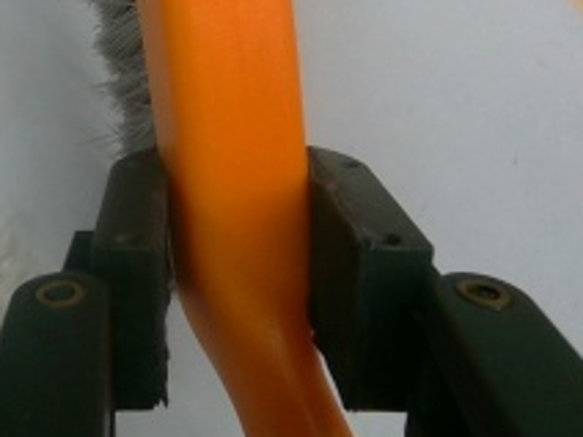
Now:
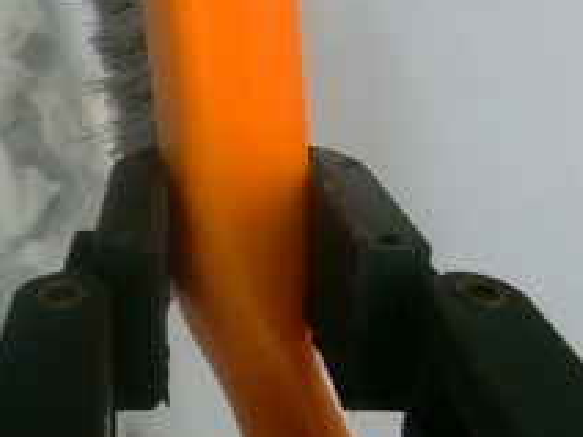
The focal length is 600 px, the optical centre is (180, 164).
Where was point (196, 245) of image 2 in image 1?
on the gripper
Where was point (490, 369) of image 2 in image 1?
on the gripper
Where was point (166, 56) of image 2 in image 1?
moved
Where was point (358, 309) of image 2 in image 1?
on the gripper
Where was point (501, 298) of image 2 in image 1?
on the gripper
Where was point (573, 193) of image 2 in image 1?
out of view
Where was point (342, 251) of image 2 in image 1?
on the gripper
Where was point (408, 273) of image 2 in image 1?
on the gripper
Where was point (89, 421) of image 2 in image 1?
on the gripper
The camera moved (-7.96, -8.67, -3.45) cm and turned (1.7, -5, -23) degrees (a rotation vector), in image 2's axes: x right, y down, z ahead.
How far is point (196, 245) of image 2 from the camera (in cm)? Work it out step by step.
Match in image 1: it moves with the camera, so can't triangulate
Depth by eye: about 9.4 cm
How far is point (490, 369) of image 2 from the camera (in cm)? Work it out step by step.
Match in image 1: it moves with the camera, so can't triangulate
Depth by eye: about 5.8 cm
